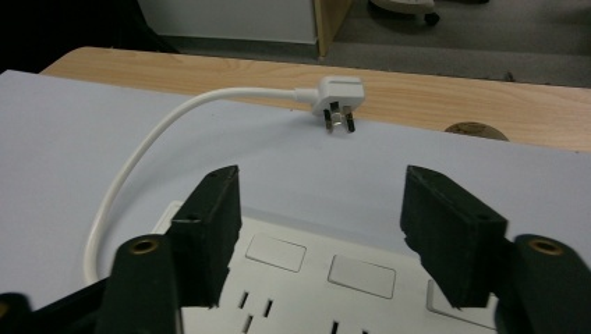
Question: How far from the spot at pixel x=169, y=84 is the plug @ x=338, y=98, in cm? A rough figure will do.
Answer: 23

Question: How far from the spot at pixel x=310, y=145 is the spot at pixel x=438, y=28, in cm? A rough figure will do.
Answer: 154

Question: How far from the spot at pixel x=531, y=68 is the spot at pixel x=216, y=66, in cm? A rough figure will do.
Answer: 134

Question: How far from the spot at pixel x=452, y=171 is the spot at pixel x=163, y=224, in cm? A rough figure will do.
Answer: 19

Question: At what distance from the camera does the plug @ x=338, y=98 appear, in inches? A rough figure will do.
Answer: 9

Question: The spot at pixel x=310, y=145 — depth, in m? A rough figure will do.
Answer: 0.23

